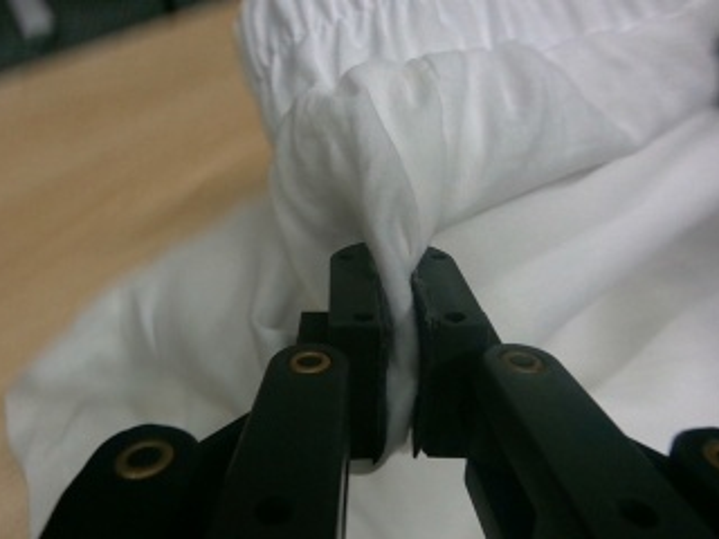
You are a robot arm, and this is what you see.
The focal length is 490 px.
[request] Where in the image can you see the garment?
[reply] [495, 115]
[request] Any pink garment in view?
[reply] Nope.
[request] In this image, is the point at [88, 149] over 34 centimetres away from the camera?
[reply] Nope.
[request] Tell me which of the point at [216, 317] and the point at [79, 158] is more distant from the lens. Reply in plain English.
[reply] Comparing the point at [216, 317] with the point at [79, 158], the object at greater depth is the point at [79, 158].
